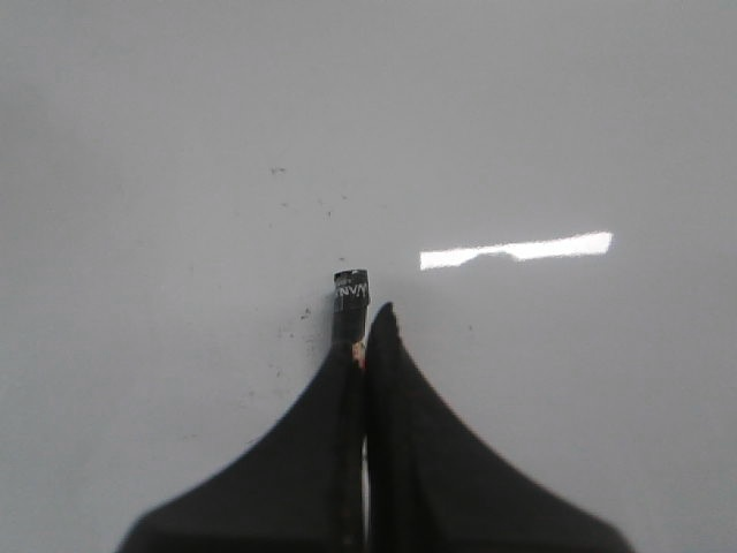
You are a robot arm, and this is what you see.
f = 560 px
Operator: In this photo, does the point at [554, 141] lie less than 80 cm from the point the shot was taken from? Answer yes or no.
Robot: yes
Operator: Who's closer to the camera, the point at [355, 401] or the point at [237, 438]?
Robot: the point at [355, 401]
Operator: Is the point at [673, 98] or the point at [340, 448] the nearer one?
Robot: the point at [340, 448]
